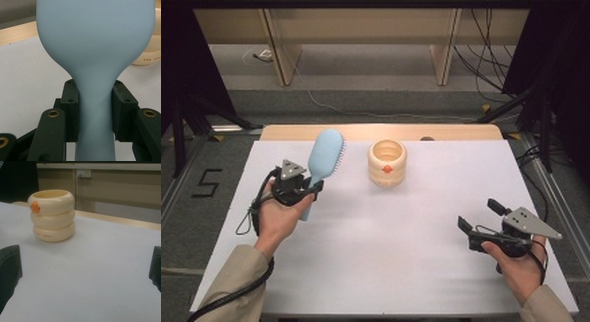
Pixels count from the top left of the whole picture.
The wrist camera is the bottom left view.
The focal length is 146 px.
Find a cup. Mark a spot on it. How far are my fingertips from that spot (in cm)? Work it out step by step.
Where the fingertips would meet: at (83, 249), depth ≈ 11.2 cm
Cup: at (52, 214), depth ≈ 30.1 cm
Forward = object depth − fingertip depth = 30.1 − 11.2 = 18.9 cm
Right of the fingertips ≈ -4.8 cm
Down from the fingertips ≈ -6.1 cm
Total distance = √(forward² + right² + down²) = √(18.9² + (-4.8)² + (-6.1)²) = 20.4 cm
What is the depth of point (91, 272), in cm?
24.8
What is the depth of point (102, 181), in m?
1.617
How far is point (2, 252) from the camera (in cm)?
7.8
